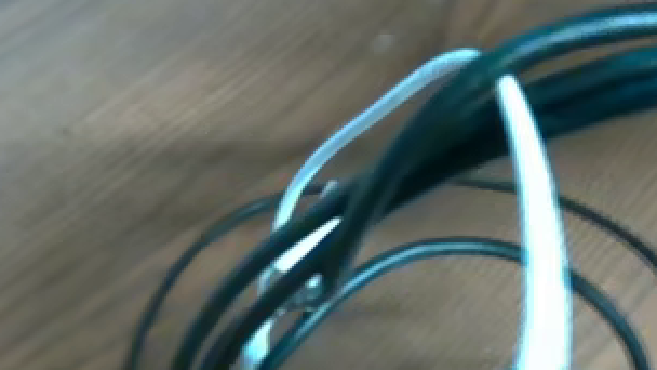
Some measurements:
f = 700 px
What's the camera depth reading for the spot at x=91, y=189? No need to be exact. 38 cm.
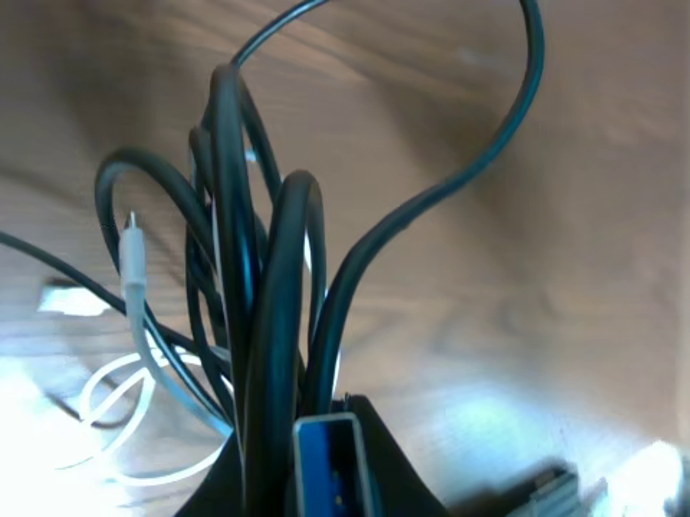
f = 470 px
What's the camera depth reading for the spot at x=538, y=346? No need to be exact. 52 cm.
